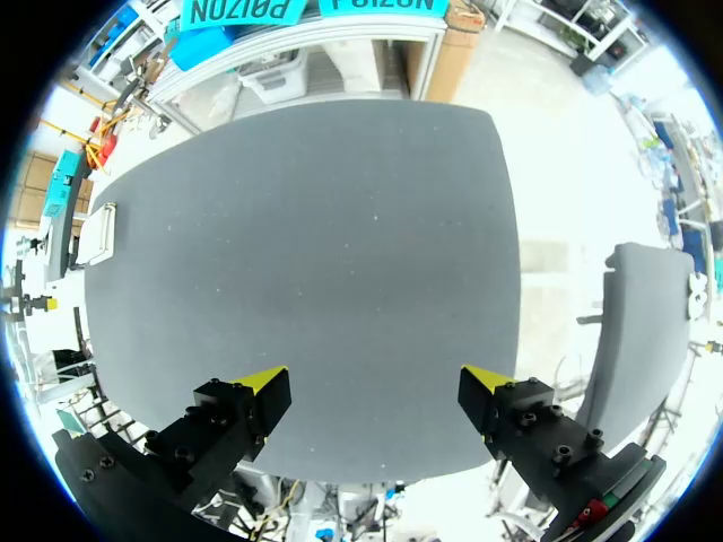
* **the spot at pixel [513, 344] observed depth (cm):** 33.2
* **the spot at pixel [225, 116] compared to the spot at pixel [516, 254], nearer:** spot at pixel [516, 254]
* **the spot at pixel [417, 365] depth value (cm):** 33.0
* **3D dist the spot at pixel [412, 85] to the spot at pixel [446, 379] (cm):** 123.6
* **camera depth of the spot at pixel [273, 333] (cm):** 32.9
